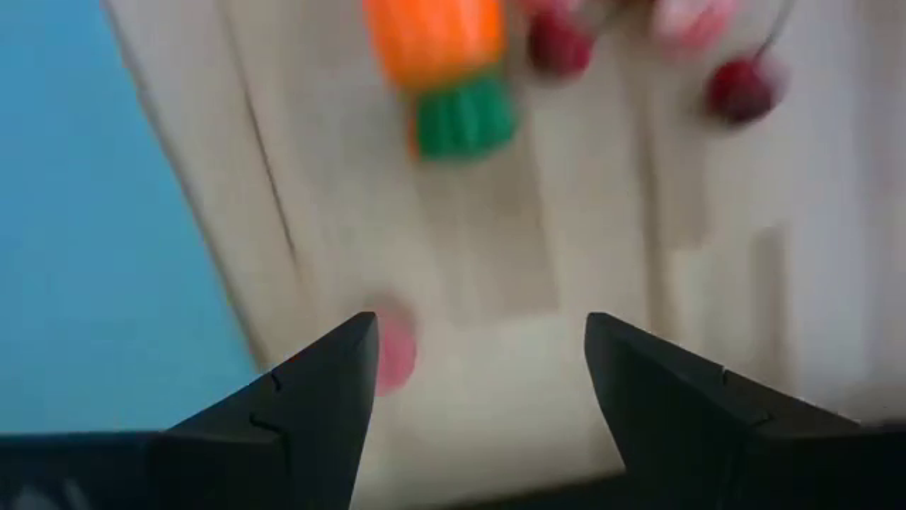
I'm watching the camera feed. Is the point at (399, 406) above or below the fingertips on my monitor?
below
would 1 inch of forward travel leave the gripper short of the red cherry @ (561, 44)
yep
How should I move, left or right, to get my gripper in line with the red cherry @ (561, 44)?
right
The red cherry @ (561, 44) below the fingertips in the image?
nope
